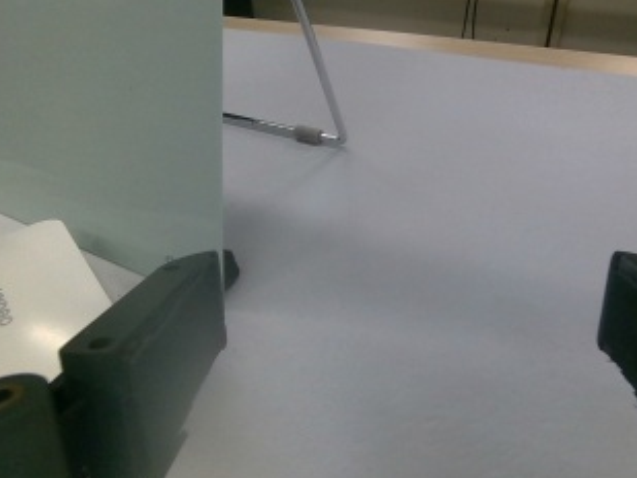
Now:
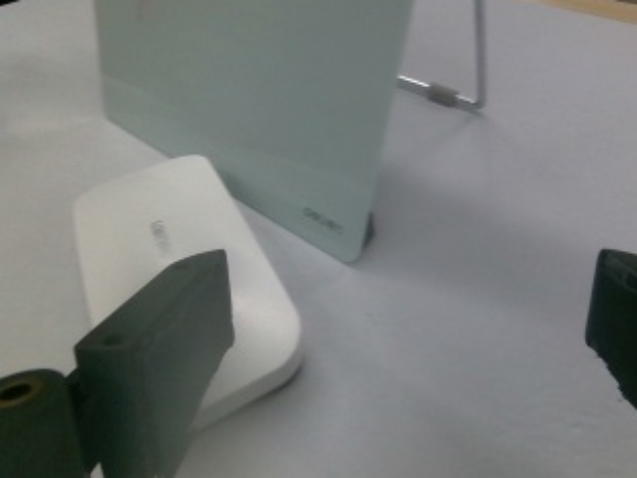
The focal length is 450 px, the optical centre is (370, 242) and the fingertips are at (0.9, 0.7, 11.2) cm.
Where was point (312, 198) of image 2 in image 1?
[166, 243]
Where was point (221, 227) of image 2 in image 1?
[68, 286]
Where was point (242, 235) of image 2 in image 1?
[93, 292]
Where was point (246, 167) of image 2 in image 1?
[102, 223]
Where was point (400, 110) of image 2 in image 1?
[265, 152]
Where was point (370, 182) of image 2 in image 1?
[215, 216]
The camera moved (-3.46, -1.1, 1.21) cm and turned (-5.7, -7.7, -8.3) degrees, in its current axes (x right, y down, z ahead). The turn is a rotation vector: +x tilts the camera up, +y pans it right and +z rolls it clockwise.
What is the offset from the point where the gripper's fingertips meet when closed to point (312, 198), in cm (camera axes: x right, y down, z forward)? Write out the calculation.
Match in image 1: (166, 243)
Lens distortion: small
Without the rotation = (166, 243) rotated by (5.7, 7.7, 8.3) degrees = (239, 175)
Shift in x = 239 - 312 = -73 px
Pixels from centre = 239 - 370 = -131 px
Depth = (focal length * move right - pixels from centre * move ahead) / shift = (450 * (-3.46) - (-131) * 1.21) / (-73) = (-1557 - (-158.51)) / (-73) = -1398.49 / (-73) = 19.2 cm
Right of the camera = (x - centre x) * depth / focal length = (312 - 370) * 19.2 / 450 = -2.5 cm
Down from the camera = (y - centre y) * depth / focal length = (198 - 242) * 19.2 / 450 = -1.9 cm
Offset = (right, down, depth) - fingertips = (-2.5, -1.9, 19.2) - (0.9, 0.7, 11.2) = (-3.4, -2.6, 8.0) cm
Between the fingers? no
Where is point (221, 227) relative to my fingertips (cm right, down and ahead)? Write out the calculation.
Match in image 1: (68, 286)
Lens distortion: small
Without the rotation = (68, 286) rotated by (5.7, 7.7, 8.3) degrees = (149, 203)
Shift in x = 149 - 221 = -72 px
Pixels from centre = 149 - 370 = -221 px
Depth = (focal length * move right - pixels from centre * move ahead) / shift = (450 * (-3.46) - (-221) * 1.21) / (-72) = (-1557 - (-267.41)) / (-72) = -1289.59 / (-72) = 17.9 cm
Right of the camera = (x - centre x) * depth / focal length = (221 - 370) * 17.9 / 450 = -5.9 cm
Down from the camera = (y - centre y) * depth / focal length = (227 - 242) * 17.9 / 450 = -0.6 cm
Offset = (right, down, depth) - fingertips = (-5.9, -0.6, 17.9) - (0.9, 0.7, 11.2) = (-6.8, -1.3, 6.7) cm
Between the fingers? no
